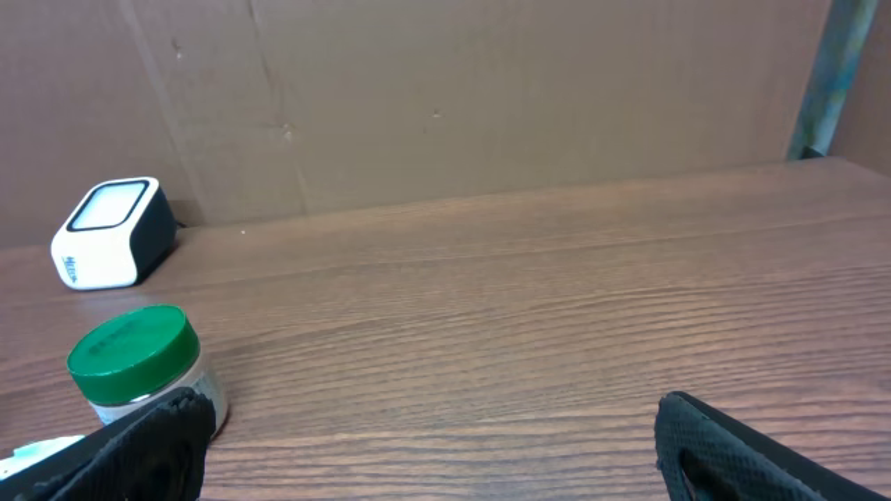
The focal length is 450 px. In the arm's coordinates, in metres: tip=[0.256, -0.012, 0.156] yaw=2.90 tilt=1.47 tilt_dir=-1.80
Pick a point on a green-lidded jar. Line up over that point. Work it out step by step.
Green-lidded jar: pixel (137, 359)
Going straight down, the gripper lands: below the image
Gap right in the image ≈ -0.187 m
Gap up in the image ≈ 0.126 m
Image right, in the arm's axes = (cos(yaw), sin(yaw)) = (cos(2.90), sin(2.90)) = (-0.971, 0.239)
Image up, in the arm's axes = (-sin(yaw), cos(yaw)) = (-0.239, -0.971)
Move = gap right × image right + gap up × image up = -0.187 × (-0.971, 0.239) + 0.126 × (-0.239, -0.971) = (0.151, -0.167) m
Goal = tip + move = (0.256, -0.012) + (0.151, -0.167) = (0.407, -0.179) m
Distance to move = √(0.151² + (-0.167)²) = 0.225 m
Lined up before moving (within 0.02 m)? 0.225 ≥ 0.02, so no
